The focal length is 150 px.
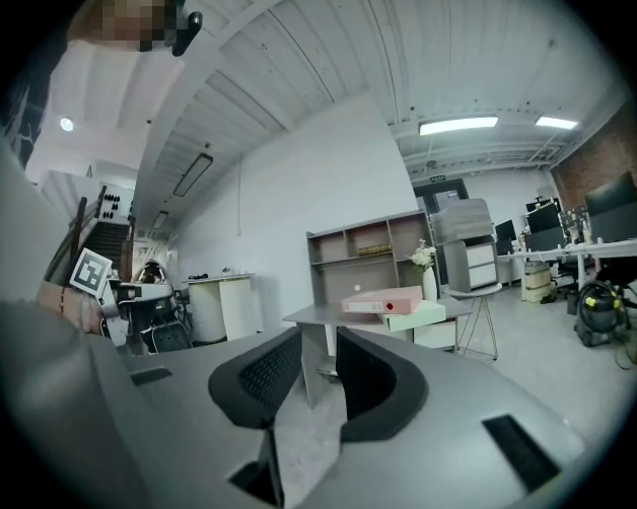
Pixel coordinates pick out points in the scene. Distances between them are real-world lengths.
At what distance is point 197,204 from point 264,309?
2.747 m

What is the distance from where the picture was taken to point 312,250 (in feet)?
4.100

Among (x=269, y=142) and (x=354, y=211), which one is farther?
(x=269, y=142)

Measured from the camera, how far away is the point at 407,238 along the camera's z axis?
992mm

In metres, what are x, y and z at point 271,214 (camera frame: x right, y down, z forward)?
(-0.510, -0.434, 1.589)

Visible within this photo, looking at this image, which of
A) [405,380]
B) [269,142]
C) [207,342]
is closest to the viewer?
[405,380]

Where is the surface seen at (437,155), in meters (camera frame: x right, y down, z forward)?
(2.216, -1.840, 2.127)

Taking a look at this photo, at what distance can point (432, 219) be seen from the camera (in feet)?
4.221

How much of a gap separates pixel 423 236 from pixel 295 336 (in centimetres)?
113.7

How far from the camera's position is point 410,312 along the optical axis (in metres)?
0.484

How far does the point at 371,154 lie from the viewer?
1.142 m

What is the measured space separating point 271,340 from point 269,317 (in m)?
1.644

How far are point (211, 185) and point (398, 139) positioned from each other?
10.779 ft

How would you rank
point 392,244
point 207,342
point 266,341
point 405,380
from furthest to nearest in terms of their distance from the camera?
point 207,342, point 392,244, point 266,341, point 405,380

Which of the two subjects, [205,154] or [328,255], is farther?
[205,154]

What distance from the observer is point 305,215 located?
139.0cm

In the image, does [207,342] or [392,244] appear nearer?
[392,244]

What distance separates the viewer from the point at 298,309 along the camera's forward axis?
4.482 ft

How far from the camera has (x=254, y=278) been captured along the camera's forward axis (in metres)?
1.651

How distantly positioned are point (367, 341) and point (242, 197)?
2211 millimetres

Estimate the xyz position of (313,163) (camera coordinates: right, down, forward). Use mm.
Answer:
(-45, -901, 1390)

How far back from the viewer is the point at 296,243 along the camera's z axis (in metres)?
1.416

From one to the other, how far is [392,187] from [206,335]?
7.774ft
